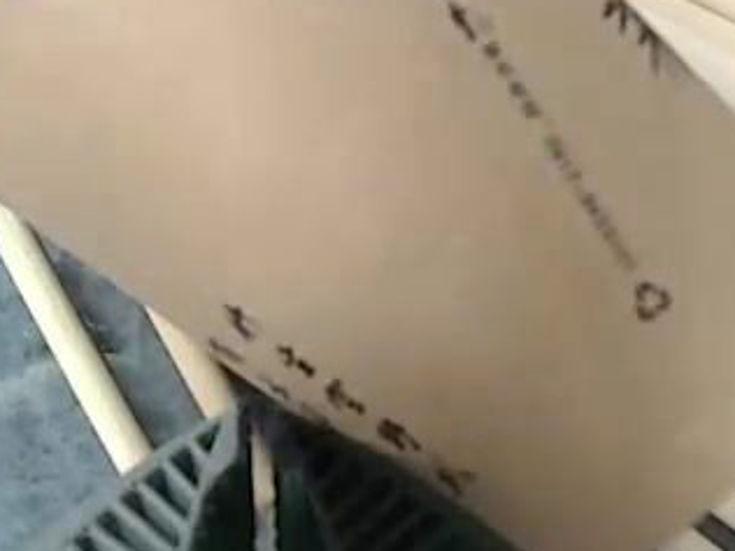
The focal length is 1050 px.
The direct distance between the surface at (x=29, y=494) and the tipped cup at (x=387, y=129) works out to 8.6cm.
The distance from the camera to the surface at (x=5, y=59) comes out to 10.5cm.
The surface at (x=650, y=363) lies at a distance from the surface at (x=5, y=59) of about 7.1cm.
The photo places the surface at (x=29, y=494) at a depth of 15.2cm.
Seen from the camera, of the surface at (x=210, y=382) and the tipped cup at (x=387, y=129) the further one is the surface at (x=210, y=382).
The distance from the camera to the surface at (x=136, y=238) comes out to 11.0cm.
